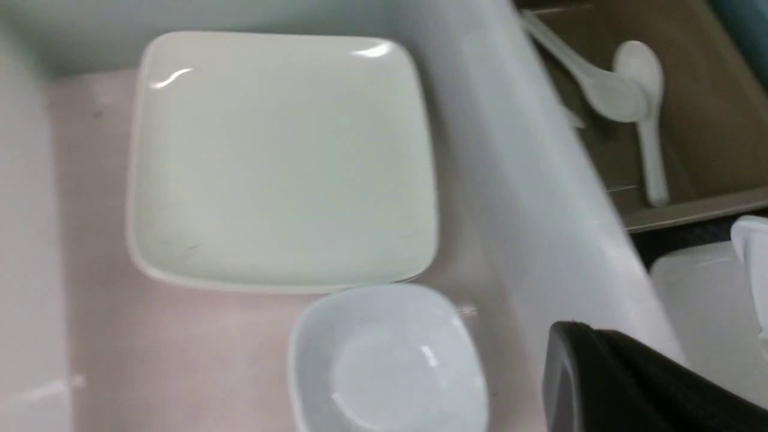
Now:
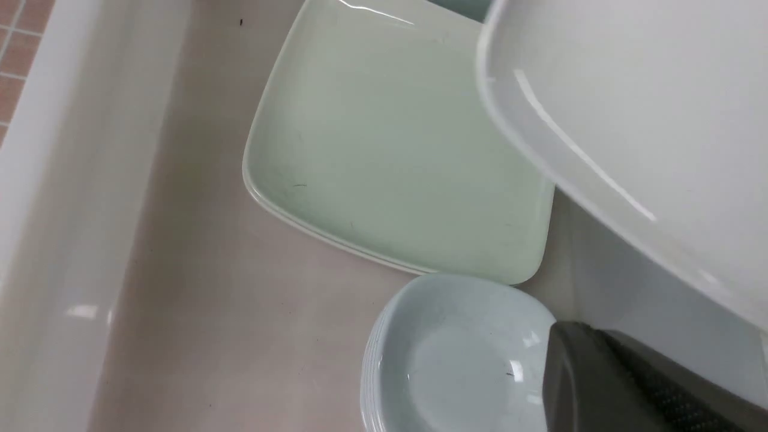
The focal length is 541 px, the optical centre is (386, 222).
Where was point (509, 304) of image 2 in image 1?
[405, 299]
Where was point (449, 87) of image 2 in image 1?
[311, 104]
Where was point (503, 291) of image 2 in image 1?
[398, 289]
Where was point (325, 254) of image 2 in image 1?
[239, 303]
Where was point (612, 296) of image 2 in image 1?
[514, 252]
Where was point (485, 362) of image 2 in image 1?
[404, 356]
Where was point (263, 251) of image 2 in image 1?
[180, 320]
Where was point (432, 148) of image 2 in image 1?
[311, 169]
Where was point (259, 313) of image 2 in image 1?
[191, 379]
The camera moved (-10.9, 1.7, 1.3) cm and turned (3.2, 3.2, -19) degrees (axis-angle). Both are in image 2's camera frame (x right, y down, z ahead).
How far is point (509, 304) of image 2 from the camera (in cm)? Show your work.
Same point in image 1: (405, 299)
Lens distortion: small
With the camera's turn undone = (405, 299) rotated by (-3.2, -3.2, 19) degrees = (344, 327)
Disparity in x = 344 - 509 = -165 px
Pixels from centre = 344 - 386 = -42 px
Depth = (focal length × move right - pixels from centre × move ahead) / disparity = (541 × (-10.9) - (-42) × 1.3) / (-165) = (-5896.9 - (-54.6)) / (-165) = -5842.3 / (-165) = 35.4 cm
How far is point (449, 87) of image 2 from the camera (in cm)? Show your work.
Same point in image 1: (311, 104)
Lens distortion: small
With the camera's turn undone = (311, 104) rotated by (-3.2, -3.2, 19) degrees = (319, 111)
Disparity in x = 319 - 449 = -130 px
Pixels from centre = 319 - 386 = -67 px
Depth = (focal length × move right - pixels from centre × move ahead) / disparity = (541 × (-10.9) - (-67) × 1.3) / (-130) = (-5896.9 - (-87.1)) / (-130) = -5809.8 / (-130) = 44.7 cm
